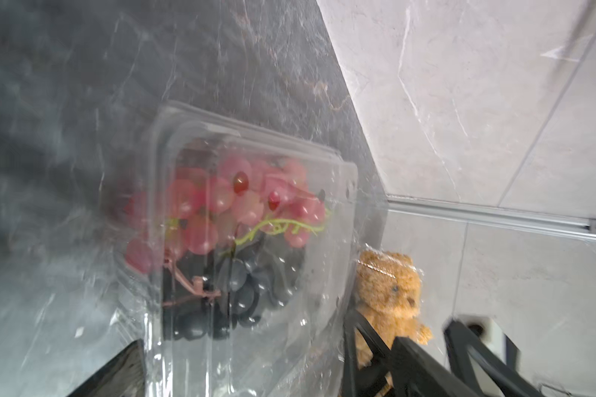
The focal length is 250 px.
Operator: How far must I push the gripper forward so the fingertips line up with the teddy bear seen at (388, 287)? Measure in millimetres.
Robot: ~291 millimetres
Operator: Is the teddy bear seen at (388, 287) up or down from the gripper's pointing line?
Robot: down
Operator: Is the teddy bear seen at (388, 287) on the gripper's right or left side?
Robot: right
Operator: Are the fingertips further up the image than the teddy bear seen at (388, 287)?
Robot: no
